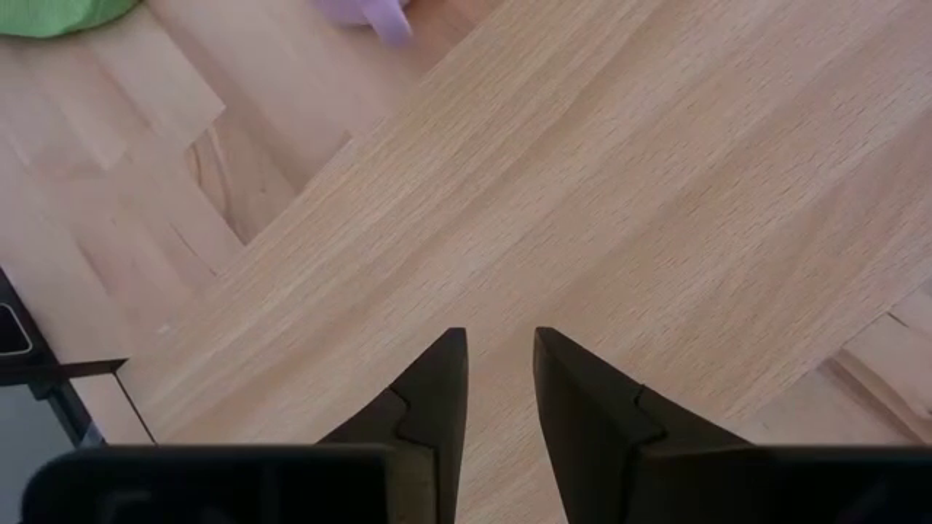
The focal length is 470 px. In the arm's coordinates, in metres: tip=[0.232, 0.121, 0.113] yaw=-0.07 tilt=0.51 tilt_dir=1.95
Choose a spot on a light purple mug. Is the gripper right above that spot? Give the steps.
Light purple mug: at (393, 31)
Spot straight below the gripper: (539, 331)
Offset right in the image: about -0.083 m
Offset up in the image: about 0.167 m
Image right, in the arm's axes = (cos(yaw), sin(yaw)) = (cos(-0.07), sin(-0.07)) = (0.998, -0.070)
Image up, in the arm's axes = (-sin(yaw), cos(yaw)) = (0.070, 0.998)
Move = offset right * image right + offset up * image up = -0.083 * (0.998, -0.070) + 0.167 * (0.070, 0.998) = (-0.071, 0.172) m
Target = tip + move = (0.232, 0.121) + (-0.071, 0.172) = (0.161, 0.293) m
Distance to move = sqrt((-0.071)^2 + 0.172^2) = 0.186 m
Lined up (within 0.02 m)? 0.186 >= 0.02, so no
